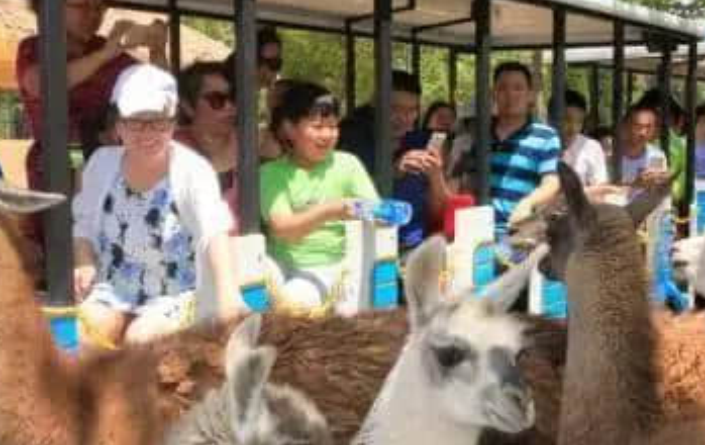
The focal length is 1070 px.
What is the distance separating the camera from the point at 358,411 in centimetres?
342

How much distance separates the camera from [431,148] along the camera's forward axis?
6.41m

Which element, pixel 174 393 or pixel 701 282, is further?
pixel 701 282

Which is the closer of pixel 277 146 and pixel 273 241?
pixel 273 241

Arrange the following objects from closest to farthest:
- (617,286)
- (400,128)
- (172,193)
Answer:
(617,286) → (172,193) → (400,128)

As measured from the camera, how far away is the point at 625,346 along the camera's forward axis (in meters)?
3.18

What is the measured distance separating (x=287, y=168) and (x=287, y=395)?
2.35 m

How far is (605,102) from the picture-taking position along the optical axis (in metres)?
20.1

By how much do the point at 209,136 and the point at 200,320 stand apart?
2.21 metres

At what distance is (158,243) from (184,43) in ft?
37.6

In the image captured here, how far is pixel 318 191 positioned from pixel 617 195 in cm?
239

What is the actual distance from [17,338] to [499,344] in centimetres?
148

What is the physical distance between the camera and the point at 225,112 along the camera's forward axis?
5.79 meters

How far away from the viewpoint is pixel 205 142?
5762 mm

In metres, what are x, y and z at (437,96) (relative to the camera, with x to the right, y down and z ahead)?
(1.82, -2.70, 22.82)

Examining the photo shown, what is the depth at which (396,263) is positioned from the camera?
5.23m

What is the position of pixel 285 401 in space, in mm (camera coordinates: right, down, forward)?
(-165, 445, 2660)

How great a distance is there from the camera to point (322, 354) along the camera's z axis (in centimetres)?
350

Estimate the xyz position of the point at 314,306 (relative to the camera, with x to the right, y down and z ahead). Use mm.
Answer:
(-168, 371, 4727)

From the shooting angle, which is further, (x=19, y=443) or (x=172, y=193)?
(x=172, y=193)

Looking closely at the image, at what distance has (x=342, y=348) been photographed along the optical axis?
3.54 meters

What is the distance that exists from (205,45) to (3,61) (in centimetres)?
273

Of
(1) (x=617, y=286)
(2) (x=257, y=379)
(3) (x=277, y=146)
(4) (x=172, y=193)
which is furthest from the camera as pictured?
(3) (x=277, y=146)
